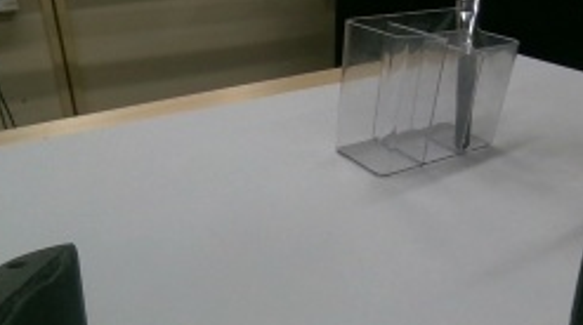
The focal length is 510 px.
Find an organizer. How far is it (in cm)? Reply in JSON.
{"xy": [423, 88], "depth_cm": 35.1}
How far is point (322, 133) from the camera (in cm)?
44.3
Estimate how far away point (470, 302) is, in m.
0.26
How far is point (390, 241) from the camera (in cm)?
30.9
